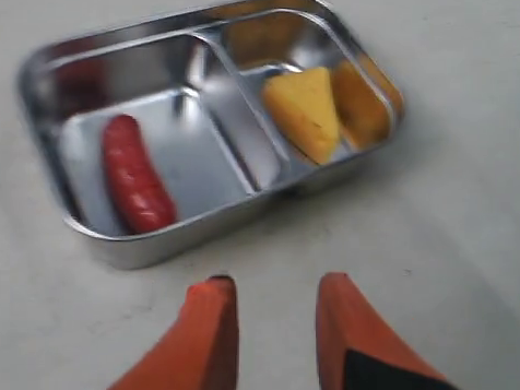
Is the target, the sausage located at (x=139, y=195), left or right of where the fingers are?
left
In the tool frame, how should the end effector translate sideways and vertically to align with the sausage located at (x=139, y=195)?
7.8 cm left, 4.9 cm down
